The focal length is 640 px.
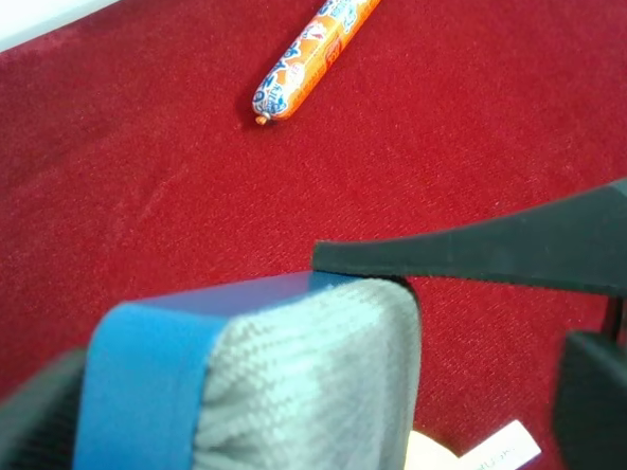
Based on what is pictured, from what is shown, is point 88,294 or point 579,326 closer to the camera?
point 88,294

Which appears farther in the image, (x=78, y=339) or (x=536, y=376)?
(x=536, y=376)

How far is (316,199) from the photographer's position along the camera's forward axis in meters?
0.415

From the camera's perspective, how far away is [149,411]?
0.076 metres

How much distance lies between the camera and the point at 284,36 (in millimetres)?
452

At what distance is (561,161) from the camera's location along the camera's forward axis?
0.478 m

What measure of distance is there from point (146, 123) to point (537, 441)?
1.014ft

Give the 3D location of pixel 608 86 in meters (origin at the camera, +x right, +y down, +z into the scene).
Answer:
(0.234, -0.118, 0.517)

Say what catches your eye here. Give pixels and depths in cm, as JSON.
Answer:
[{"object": "sausage stick", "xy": [318, 43], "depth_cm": 41.9}]

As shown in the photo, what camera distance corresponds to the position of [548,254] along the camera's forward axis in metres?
0.128

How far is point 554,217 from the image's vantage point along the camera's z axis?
0.128 meters

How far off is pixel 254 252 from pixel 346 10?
17.6 centimetres

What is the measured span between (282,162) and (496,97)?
0.584ft

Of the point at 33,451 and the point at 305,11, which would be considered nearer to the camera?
the point at 33,451

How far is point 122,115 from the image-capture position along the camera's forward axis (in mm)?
400

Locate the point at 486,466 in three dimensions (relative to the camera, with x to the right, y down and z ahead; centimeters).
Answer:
(10.1, 13.6, 38.2)

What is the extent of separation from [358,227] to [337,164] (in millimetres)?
45

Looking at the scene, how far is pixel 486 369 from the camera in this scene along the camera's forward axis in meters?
0.405
